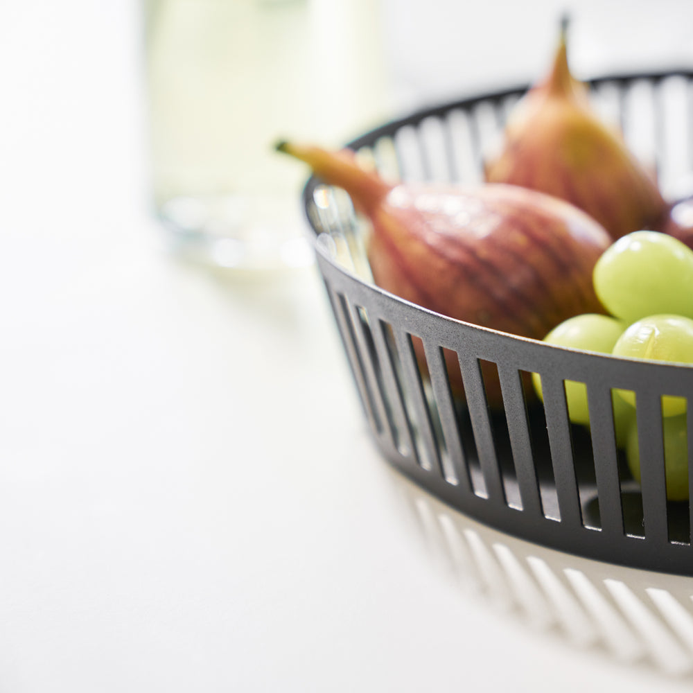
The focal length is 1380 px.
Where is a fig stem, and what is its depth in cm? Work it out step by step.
Position in the image: (341, 172)
Edge pixels: (281, 141), (382, 197)
Size in the image = √((382 - 281)² + (197 - 141)²) = 115 px
Real size ≈ 2.9 cm
Distance from the camera = focal length × real size / size in the image = 1380 × 2.9 / 115 = 34.8 cm
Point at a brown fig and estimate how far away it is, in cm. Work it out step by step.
Position in the image: (470, 245)
Edge pixels: (281, 149), (599, 305)
Size in the image = √((599 - 281)² + (305 - 149)²) = 354 px
Real size ≈ 8.5 cm
Distance from the camera = focal length × real size / size in the image = 1380 × 8.5 / 354 = 33.1 cm
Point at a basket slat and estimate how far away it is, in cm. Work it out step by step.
Position in the image: (606, 459)
Edge pixels: (597, 384), (613, 535)
Size in the image = √((613 - 597)² + (535 - 384)²) = 152 px
Real size ≈ 2.9 cm
Distance from the camera = focal length × real size / size in the image = 1380 × 2.9 / 152 = 26.3 cm
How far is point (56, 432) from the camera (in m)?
0.347
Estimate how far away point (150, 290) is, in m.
0.424
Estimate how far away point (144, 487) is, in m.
0.324
